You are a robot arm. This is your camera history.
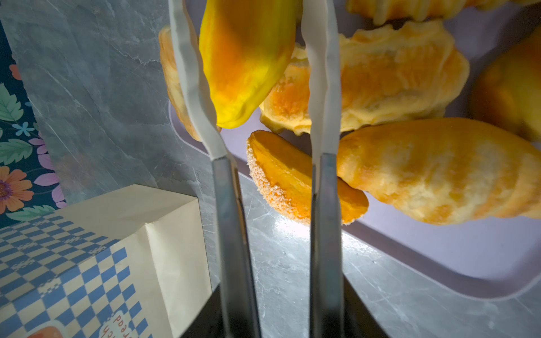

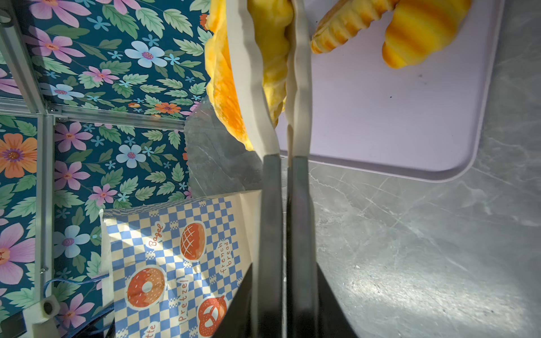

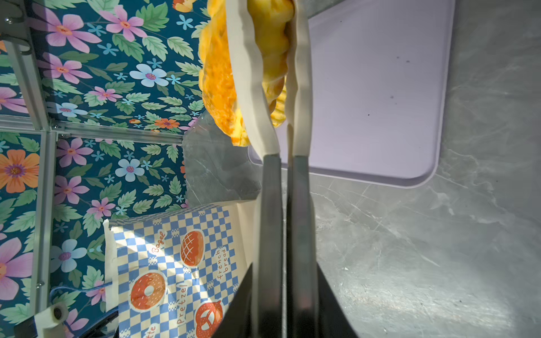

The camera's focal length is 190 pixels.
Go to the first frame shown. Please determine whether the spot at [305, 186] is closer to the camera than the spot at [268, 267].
yes
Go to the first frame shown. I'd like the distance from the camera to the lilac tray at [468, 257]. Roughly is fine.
167 millimetres
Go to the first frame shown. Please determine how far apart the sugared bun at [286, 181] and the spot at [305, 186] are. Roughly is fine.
15 millimetres
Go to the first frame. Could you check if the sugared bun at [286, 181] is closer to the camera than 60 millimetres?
no
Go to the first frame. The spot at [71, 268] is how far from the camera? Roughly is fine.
161 millimetres
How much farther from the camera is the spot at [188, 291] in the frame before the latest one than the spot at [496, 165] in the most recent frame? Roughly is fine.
87 millimetres
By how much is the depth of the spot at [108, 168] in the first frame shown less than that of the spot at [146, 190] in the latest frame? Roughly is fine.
401 millimetres
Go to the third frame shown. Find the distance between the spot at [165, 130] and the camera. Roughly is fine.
812 millimetres
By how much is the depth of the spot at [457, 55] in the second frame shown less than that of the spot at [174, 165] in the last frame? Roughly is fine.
656 millimetres
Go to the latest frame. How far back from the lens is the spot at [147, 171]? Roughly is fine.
787 millimetres
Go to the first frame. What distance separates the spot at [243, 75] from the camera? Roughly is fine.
123 millimetres
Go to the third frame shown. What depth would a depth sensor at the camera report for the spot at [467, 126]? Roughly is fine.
219 millimetres
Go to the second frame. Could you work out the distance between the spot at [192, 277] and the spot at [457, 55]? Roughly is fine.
444 millimetres
